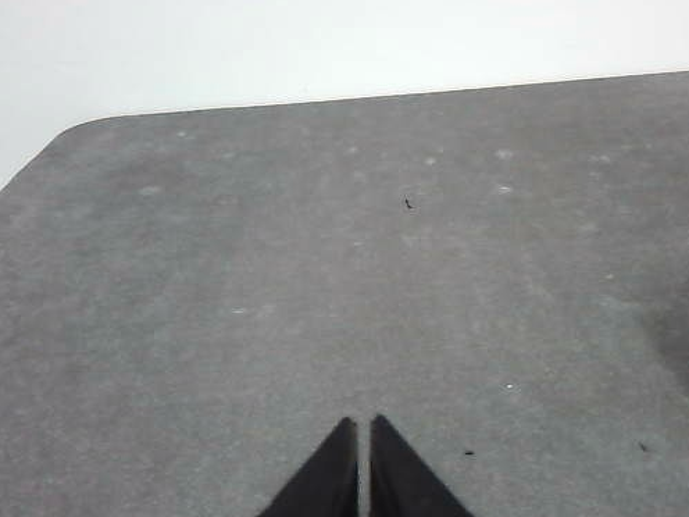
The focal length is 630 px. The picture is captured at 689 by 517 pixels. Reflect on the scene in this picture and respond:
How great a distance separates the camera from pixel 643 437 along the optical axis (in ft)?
0.861

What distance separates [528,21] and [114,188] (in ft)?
1.487

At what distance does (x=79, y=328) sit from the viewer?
1.194 feet

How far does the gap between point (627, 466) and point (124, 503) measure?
20.4 centimetres

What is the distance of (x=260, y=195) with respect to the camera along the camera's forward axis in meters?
0.507

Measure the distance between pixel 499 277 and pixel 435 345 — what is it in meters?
0.076

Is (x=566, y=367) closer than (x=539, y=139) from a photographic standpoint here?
Yes

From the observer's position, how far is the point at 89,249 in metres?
0.447

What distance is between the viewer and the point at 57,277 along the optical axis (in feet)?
1.367

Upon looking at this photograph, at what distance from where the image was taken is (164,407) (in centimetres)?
30.2

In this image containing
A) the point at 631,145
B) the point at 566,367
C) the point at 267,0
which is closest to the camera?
the point at 566,367

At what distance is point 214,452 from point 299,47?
51.0cm

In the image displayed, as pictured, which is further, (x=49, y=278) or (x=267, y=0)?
(x=267, y=0)

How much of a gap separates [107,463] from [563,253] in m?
0.284

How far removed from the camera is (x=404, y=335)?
336 millimetres

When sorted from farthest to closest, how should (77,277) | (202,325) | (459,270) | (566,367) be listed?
(77,277) > (459,270) > (202,325) > (566,367)

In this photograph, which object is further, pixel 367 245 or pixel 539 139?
pixel 539 139

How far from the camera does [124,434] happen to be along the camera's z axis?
28.9 centimetres

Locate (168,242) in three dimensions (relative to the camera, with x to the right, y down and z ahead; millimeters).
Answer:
(-123, -11, 446)

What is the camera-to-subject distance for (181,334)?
35.2cm

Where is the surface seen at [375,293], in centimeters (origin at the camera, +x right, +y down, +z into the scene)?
(1.9, 2.1, 37.1)

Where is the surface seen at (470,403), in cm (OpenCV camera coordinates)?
(5.8, 6.7, 28.8)

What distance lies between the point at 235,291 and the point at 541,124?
35.9 centimetres
